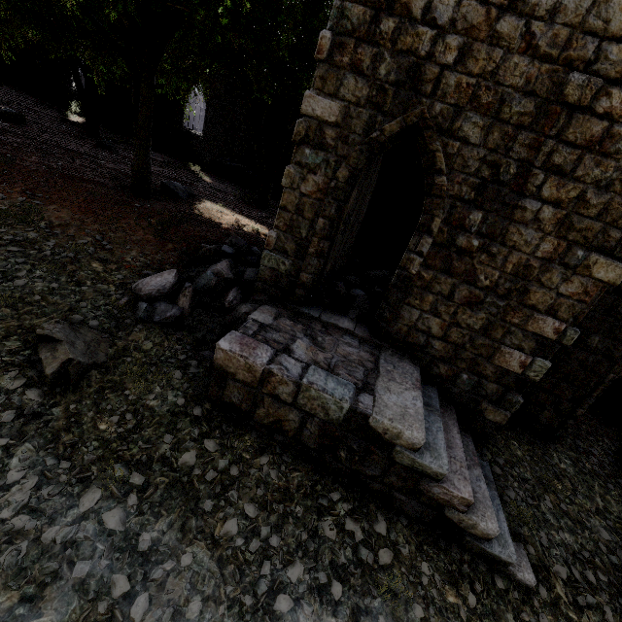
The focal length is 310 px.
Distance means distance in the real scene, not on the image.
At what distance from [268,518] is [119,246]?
691 centimetres

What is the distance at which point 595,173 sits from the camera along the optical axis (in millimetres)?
4773

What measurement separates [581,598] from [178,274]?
966 centimetres

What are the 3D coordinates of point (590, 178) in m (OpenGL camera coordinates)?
(4.32, 2.05, -4.81)

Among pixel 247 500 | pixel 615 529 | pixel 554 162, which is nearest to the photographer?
pixel 247 500

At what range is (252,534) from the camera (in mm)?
4188

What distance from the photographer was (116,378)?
5184 mm

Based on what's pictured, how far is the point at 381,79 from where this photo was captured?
5.07 m

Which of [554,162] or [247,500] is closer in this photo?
[247,500]

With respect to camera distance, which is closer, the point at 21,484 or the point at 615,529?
the point at 21,484

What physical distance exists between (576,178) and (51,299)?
932 cm

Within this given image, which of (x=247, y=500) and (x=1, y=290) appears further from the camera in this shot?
(x=1, y=290)

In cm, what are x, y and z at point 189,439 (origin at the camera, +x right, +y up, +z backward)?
(-190, -200, -484)

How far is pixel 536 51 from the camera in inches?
176

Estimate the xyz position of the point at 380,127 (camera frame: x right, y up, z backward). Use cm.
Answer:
(119, 313, -531)

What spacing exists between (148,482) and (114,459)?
587mm

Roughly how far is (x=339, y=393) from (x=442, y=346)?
9.30 ft

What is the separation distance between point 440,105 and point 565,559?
796cm

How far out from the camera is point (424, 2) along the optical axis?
461 centimetres

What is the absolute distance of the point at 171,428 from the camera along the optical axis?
4883 mm

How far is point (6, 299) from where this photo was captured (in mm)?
5586

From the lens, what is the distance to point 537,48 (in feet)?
14.6

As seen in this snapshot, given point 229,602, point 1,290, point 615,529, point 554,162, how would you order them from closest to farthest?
1. point 229,602
2. point 554,162
3. point 1,290
4. point 615,529
